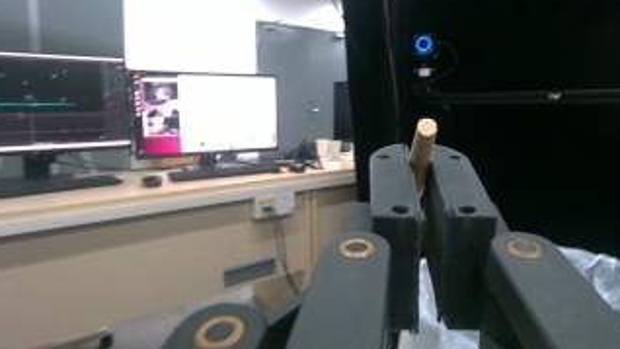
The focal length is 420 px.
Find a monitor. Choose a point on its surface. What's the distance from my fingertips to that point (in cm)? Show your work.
Where the fingertips would meet: at (409, 185), depth ≈ 11.4 cm
Monitor: at (203, 112), depth ≈ 179.4 cm
Forward = object depth - fingertip depth = 179.4 - 11.4 = 168.0 cm
Right of the fingertips ≈ -72.8 cm
Down from the fingertips ≈ -20.2 cm
Distance = √(forward² + right² + down²) = √(168.0² + (-72.8)² + (-20.2)²) = 184.2 cm
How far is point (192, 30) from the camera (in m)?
3.98
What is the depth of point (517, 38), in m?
1.33
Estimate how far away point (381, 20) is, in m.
1.50
